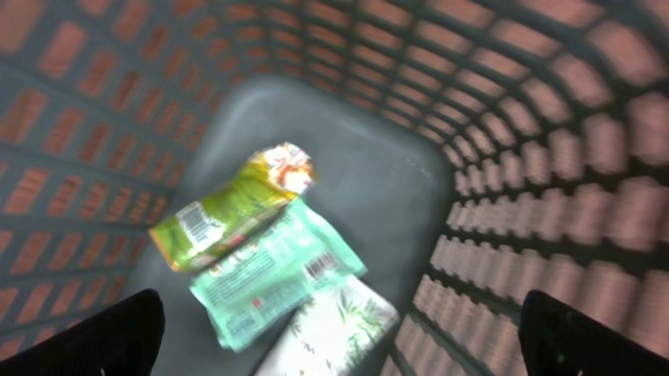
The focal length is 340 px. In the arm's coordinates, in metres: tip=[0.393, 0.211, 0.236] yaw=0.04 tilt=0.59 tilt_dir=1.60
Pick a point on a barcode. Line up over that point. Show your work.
Barcode: pixel (324, 262)
Where the gripper would land: (333, 260)
Offset right in the image ~ -0.008 m
Offset up in the image ~ -0.003 m
Image right, in the arm's axes = (cos(yaw), sin(yaw)) = (cos(0.04), sin(0.04)) = (0.999, 0.040)
Image up, in the arm's axes = (-sin(yaw), cos(yaw)) = (-0.040, 0.999)
Move = offset right * image right + offset up * image up = -0.008 * (0.999, 0.040) + (-0.003) * (-0.040, 0.999) = (-0.008, -0.003) m
New position = tip + move = (0.393, 0.211) + (-0.008, -0.003) = (0.385, 0.208) m
Distance to move = sqrt((-0.008)**2 + (-0.003)**2) = 0.009 m
Lined up to begin with (within 0.02 m)? 0.009 < 0.02, so yes
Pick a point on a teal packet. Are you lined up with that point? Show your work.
Teal packet: pixel (298, 260)
Where the gripper would land: (333, 260)
Offset right in the image ~ -0.030 m
Offset up in the image ~ -0.001 m
Image right, in the arm's axes = (cos(yaw), sin(yaw)) = (cos(0.04), sin(0.04)) = (0.999, 0.040)
Image up, in the arm's axes = (-sin(yaw), cos(yaw)) = (-0.040, 0.999)
Move = offset right * image right + offset up * image up = -0.030 * (0.999, 0.040) + (-0.001) * (-0.040, 0.999) = (-0.030, -0.002) m
New position = tip + move = (0.393, 0.211) + (-0.030, -0.002) = (0.363, 0.209) m
Distance to move = sqrt((-0.030)**2 + (-0.002)**2) = 0.030 m
Lined up (within 0.02 m)? 0.030 >= 0.02, so no
